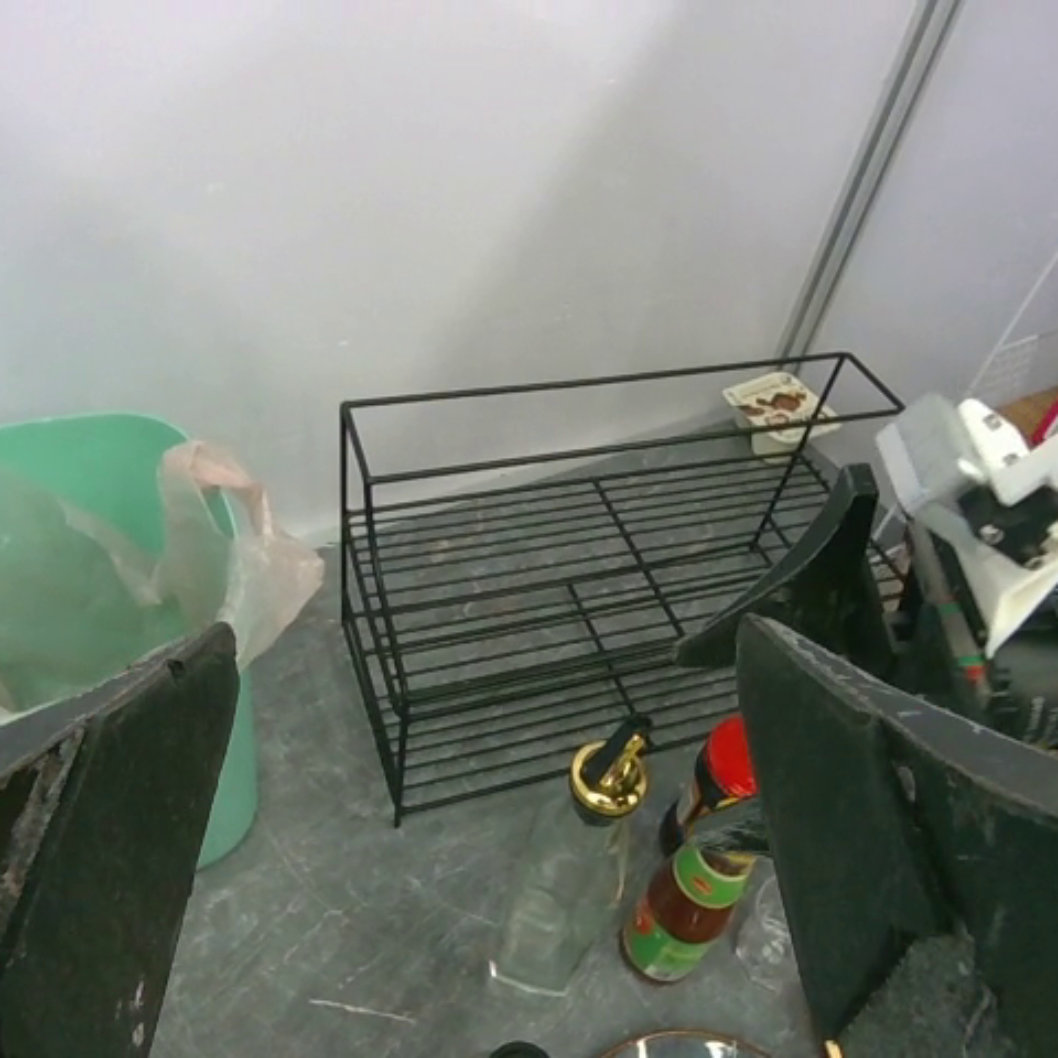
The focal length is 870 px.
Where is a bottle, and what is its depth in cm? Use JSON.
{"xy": [691, 898], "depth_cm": 50.4}
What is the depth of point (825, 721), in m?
0.109
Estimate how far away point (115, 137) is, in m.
0.538
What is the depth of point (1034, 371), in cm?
66.3
